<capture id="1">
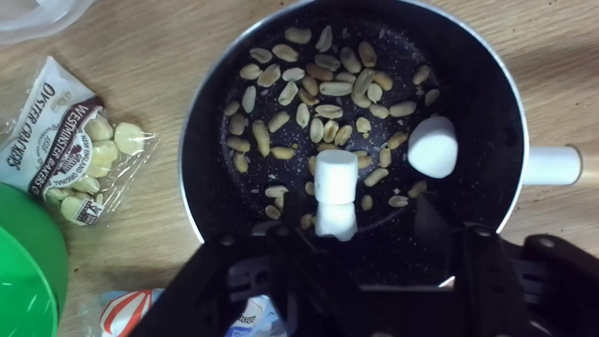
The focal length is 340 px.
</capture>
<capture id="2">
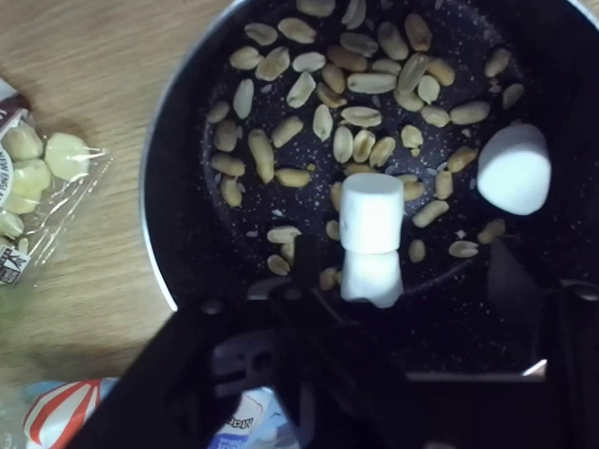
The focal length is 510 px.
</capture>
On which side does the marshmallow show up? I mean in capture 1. right
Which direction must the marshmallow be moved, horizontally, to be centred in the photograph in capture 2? left
